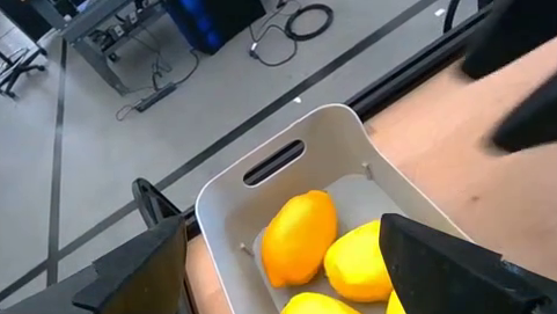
- How far back from the lens is the spot at 87,39?
- About 7.5 ft from the camera.
- Work out how far the spot at 278,139 is from the camera's viewpoint.
- I'd estimate 1.0 ft.
- How far off is the spot at 226,22 from whoever took this picture?
- 7.3 ft from the camera.
- Next: the spot at 294,112 or the spot at 430,245, which is closer to the camera?
- The spot at 430,245 is closer to the camera.
